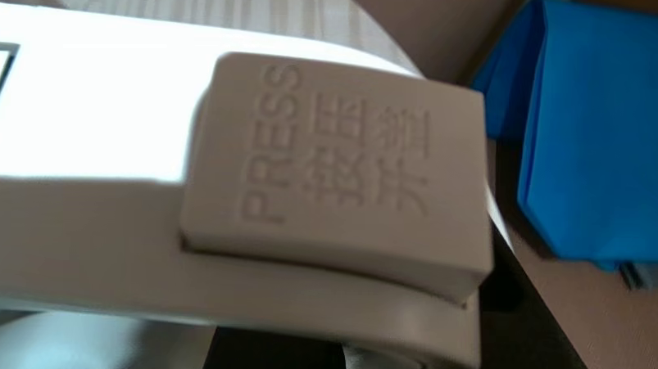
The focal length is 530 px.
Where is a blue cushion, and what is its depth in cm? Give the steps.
Position in the image: (637, 96)
Edges: (605, 261), (643, 14)
Span in pixels = √((643 - 605)² + (261 - 14)²) = 250 px
Physical span ≈ 24.3 cm
Depth = focal length · physical span / span in pixels = 530 · 24.3 / 250 = 51.5 cm
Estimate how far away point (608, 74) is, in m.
0.49
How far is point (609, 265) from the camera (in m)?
0.55
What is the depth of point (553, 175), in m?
0.49
